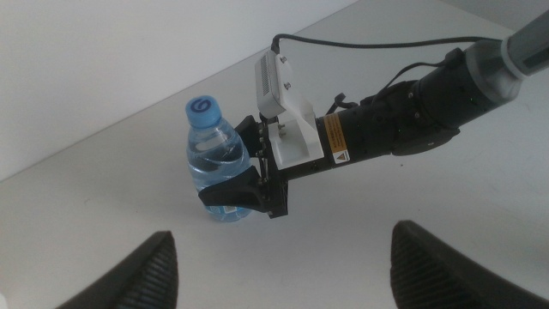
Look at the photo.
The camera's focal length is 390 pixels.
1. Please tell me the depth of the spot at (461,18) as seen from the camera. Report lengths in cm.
about 68.8cm
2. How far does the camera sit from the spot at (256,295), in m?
about 0.400m
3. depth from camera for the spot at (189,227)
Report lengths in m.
about 0.465m
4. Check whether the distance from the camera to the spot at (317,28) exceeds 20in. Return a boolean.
true
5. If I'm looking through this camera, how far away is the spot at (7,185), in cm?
about 54.8cm
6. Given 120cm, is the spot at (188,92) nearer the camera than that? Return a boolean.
true
